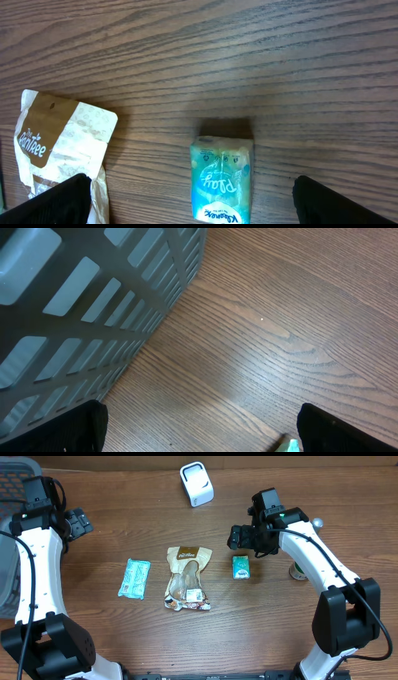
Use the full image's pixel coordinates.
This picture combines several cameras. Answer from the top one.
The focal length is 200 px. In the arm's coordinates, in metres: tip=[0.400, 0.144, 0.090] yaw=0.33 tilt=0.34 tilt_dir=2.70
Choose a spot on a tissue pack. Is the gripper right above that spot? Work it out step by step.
Tissue pack: pixel (223, 181)
Where the gripper would land: (219, 136)
Error right in the image ≈ 0.006 m
Error up in the image ≈ -0.028 m
Image right, in the arm's axes = (cos(yaw), sin(yaw)) = (cos(0.33), sin(0.33)) = (0.946, 0.324)
Image up, in the arm's axes = (-sin(yaw), cos(yaw)) = (-0.324, 0.946)
Move = error right × image right + error up × image up = 0.006 × (0.946, 0.324) + (-0.028) × (-0.324, 0.946) = (0.015, -0.025) m
Goal = tip + move = (0.400, 0.144) + (0.015, -0.025) = (0.415, 0.119) m
Length of the move = √(0.015² + (-0.025)²) = 0.029 m
Lined up (within 0.02 m)? 0.029 ≥ 0.02, so no
